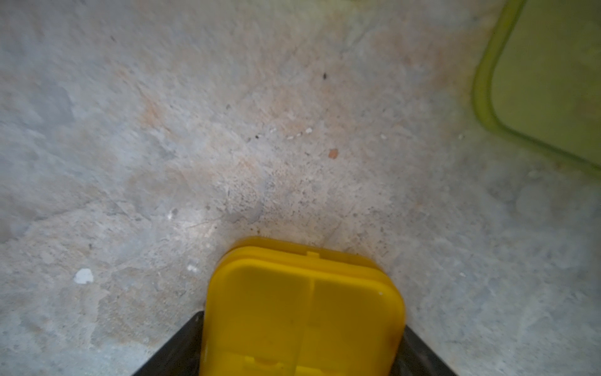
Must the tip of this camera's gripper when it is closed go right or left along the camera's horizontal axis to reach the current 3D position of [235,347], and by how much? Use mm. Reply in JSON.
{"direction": "left", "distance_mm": 20}

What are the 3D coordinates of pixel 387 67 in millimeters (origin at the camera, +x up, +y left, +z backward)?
(43, -34, -74)

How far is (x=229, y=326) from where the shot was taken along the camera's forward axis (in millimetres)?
75

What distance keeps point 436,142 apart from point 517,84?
3.1 centimetres

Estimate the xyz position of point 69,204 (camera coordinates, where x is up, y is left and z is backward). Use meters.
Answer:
(-0.002, 0.092, -0.087)

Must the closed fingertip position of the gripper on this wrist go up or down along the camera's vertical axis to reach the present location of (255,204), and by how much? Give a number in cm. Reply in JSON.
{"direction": "up", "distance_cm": 4.9}

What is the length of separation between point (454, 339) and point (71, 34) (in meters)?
0.193

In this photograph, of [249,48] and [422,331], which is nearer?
[249,48]

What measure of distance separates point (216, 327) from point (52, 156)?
0.294ft

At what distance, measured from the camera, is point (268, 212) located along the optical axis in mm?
87

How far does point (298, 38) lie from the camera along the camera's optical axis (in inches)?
2.87

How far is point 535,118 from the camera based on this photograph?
7.7cm

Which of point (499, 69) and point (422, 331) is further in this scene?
point (422, 331)

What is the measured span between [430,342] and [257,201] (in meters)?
0.102

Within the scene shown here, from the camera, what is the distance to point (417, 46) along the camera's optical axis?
0.239ft

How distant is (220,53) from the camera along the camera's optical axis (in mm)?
74

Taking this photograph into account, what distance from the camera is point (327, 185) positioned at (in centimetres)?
8.4

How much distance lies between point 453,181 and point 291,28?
80 millimetres

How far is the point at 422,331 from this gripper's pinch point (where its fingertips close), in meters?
0.061

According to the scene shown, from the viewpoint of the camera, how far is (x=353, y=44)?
0.073 metres

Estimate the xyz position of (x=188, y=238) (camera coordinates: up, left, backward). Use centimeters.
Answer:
(-1.6, 4.3, -9.0)

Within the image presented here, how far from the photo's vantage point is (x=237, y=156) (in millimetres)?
82

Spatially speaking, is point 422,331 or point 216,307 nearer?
point 216,307

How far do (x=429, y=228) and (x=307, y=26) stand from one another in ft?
0.280

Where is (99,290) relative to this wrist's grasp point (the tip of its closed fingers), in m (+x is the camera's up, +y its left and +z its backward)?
(0.012, 0.087, 0.000)
